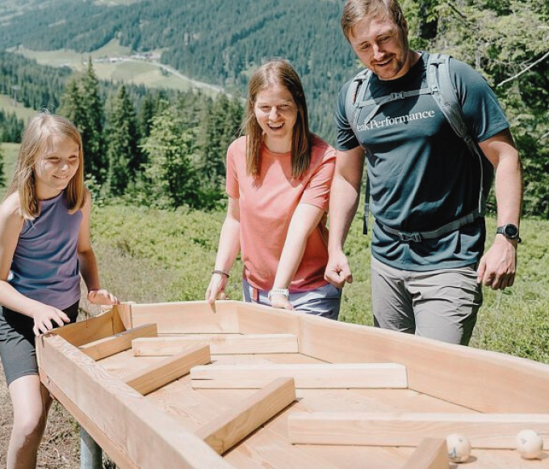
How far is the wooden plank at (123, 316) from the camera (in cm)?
330.3
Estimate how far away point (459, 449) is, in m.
1.595
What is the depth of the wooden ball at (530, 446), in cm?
158.6
